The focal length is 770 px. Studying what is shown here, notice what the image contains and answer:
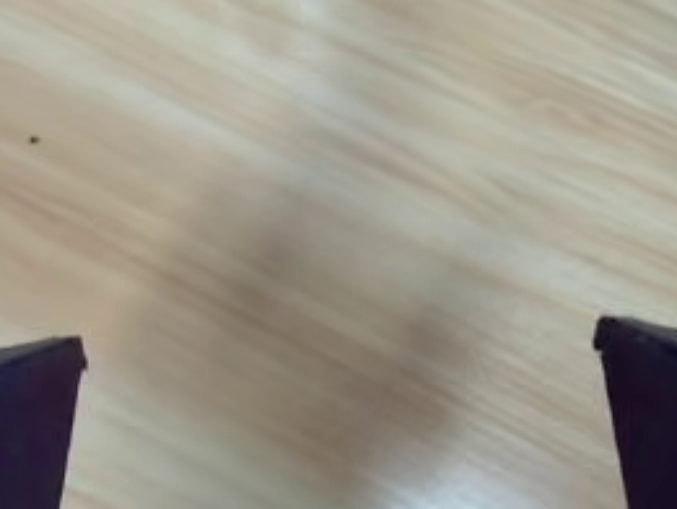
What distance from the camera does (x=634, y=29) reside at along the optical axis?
0.870ft

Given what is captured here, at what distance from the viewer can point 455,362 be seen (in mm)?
241

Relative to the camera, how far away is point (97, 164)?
10.17 inches

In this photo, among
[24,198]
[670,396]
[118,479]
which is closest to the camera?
[670,396]

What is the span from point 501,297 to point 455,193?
0.037 meters

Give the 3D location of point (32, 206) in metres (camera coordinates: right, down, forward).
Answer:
(-0.100, -0.015, 0.255)

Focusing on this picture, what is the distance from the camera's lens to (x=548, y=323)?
0.244m

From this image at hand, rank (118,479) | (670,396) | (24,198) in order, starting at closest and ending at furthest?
(670,396), (118,479), (24,198)

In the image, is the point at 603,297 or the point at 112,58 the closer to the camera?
the point at 603,297

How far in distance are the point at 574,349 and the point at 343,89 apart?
0.367 feet

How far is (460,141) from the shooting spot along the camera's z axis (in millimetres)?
258

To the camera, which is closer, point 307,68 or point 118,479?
point 118,479

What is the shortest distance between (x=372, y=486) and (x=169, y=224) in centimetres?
10.6

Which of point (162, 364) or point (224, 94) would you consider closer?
point (162, 364)

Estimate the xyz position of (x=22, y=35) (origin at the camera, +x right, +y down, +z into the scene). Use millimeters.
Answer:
(-105, -72, 269)

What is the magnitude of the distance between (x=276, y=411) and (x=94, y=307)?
0.222ft

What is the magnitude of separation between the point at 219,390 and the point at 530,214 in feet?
0.374

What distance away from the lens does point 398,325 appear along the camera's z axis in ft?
0.802

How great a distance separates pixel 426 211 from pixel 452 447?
0.249ft

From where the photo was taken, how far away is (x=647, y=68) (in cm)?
26.2

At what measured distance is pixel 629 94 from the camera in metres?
0.260

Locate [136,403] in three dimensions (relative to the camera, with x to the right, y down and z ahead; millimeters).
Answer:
(-64, 47, 240)

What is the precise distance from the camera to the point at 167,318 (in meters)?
0.246
